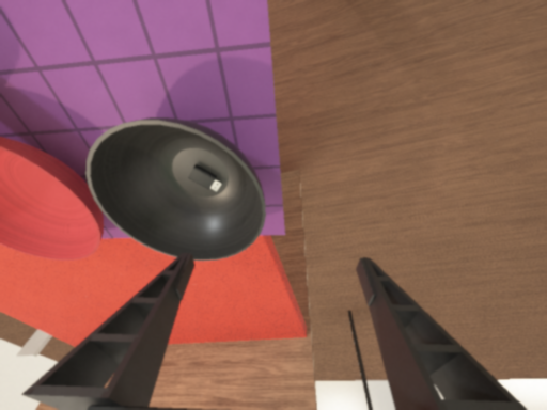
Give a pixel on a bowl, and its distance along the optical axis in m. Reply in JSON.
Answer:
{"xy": [165, 193], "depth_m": 0.267}

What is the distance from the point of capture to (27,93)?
21.5 cm

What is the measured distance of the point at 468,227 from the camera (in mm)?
1381

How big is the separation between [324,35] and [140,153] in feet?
2.965

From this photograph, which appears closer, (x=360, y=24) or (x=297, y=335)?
(x=297, y=335)

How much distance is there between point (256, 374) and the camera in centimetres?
50.9

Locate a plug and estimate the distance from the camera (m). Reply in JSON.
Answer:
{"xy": [204, 178], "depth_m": 0.251}

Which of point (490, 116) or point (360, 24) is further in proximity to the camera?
point (490, 116)

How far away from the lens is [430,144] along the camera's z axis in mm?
1065

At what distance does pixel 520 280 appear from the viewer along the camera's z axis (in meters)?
1.680

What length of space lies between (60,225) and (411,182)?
54.78 inches

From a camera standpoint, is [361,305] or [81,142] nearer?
[81,142]

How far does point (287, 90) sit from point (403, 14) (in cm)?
47.0

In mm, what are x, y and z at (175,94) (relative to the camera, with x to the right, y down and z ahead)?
(-93, -105, 208)

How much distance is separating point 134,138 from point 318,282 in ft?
6.117

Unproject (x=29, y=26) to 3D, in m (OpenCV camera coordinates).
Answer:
(-0.202, -0.148, 0.181)

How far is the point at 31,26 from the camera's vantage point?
0.181m

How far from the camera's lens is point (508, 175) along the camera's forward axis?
1.144m

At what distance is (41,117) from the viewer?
9.03 inches
